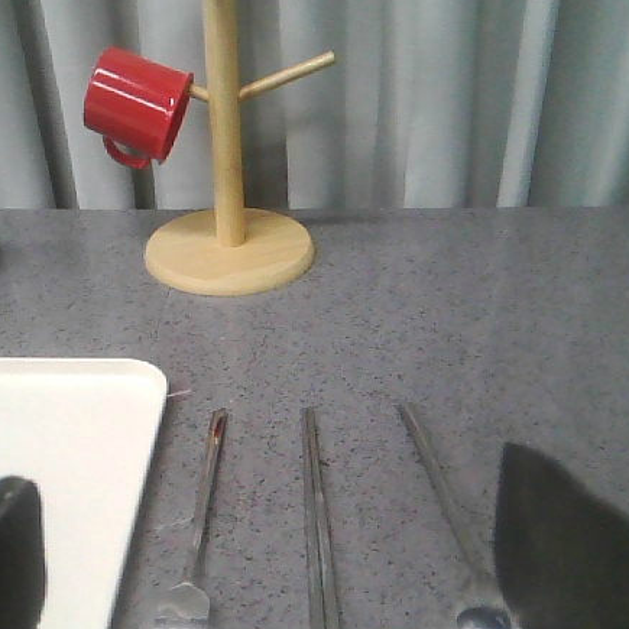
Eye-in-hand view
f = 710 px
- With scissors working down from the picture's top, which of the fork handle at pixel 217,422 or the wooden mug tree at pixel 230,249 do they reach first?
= the wooden mug tree
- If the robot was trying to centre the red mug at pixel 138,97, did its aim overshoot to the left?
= no
